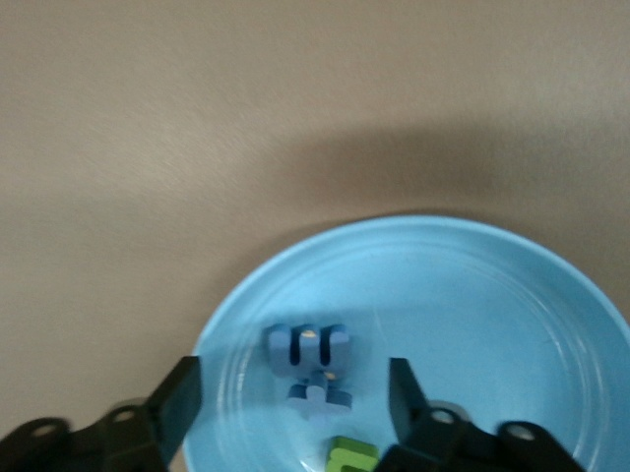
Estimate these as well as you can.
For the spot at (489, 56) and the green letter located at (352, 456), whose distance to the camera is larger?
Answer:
The green letter located at (352, 456).
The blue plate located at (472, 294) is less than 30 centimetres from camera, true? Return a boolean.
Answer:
True
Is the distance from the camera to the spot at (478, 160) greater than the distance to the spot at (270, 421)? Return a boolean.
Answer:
False
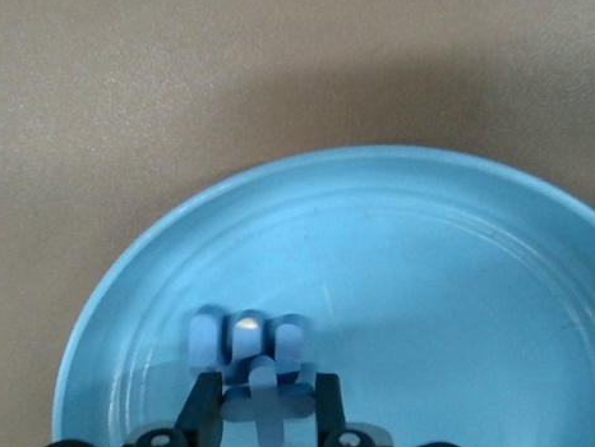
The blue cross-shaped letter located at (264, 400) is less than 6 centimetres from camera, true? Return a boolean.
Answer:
False
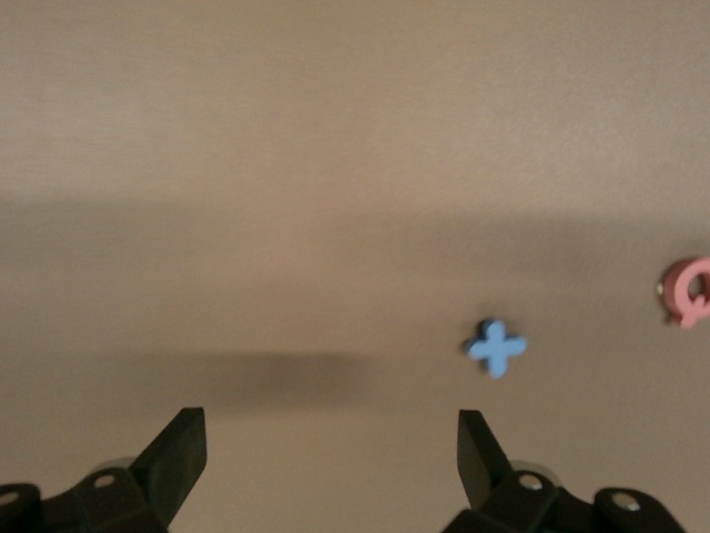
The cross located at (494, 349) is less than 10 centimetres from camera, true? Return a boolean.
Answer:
False
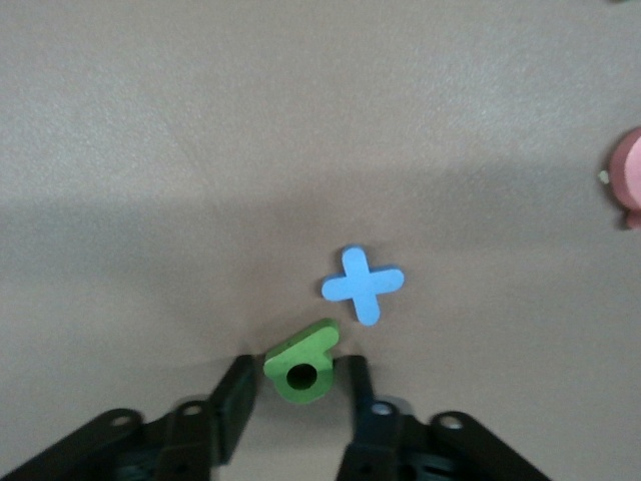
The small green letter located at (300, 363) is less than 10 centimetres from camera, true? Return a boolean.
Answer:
False
